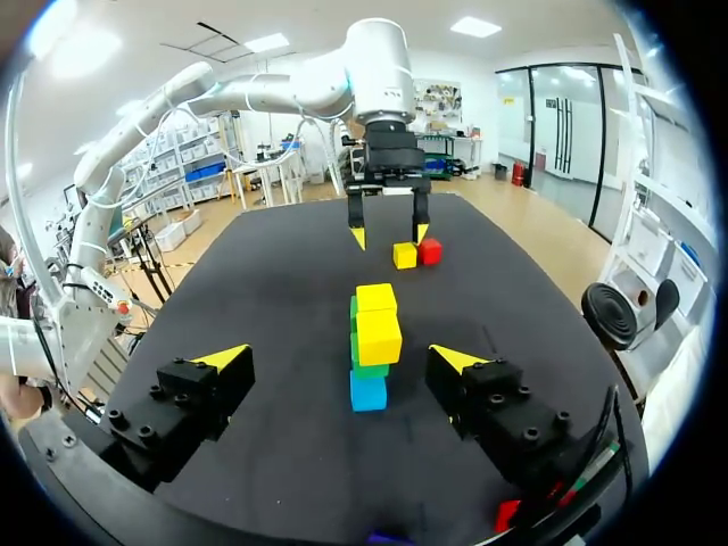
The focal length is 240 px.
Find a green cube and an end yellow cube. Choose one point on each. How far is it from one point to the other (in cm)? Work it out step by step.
Green cube: at (362, 372), depth ≈ 18.7 cm
End yellow cube: at (372, 296), depth ≈ 19.3 cm
Gap in the image plane ≈ 6.5 cm
Depth gap = 19.3 − 18.7 = 0.6 cm
Total distance = √(gap in the image plane² + depth gap²) = √(6.5² + 0.6²) = 6.5 cm
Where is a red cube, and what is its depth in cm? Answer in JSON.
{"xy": [430, 249], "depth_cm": 36.8}
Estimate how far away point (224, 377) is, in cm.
7.4
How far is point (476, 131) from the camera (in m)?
3.66
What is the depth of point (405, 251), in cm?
36.5
